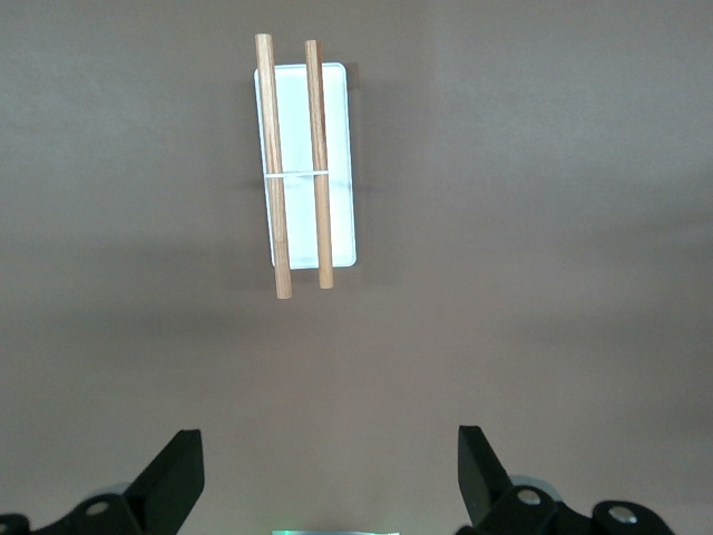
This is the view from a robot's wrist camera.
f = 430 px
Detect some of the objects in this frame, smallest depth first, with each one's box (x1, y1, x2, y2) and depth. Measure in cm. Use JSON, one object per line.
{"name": "wooden stick", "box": [255, 33, 292, 299], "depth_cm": 36.8}
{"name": "wooden stick", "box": [305, 40, 334, 289], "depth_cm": 39.1}
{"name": "white rectangular tray", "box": [254, 62, 356, 269], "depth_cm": 49.3}

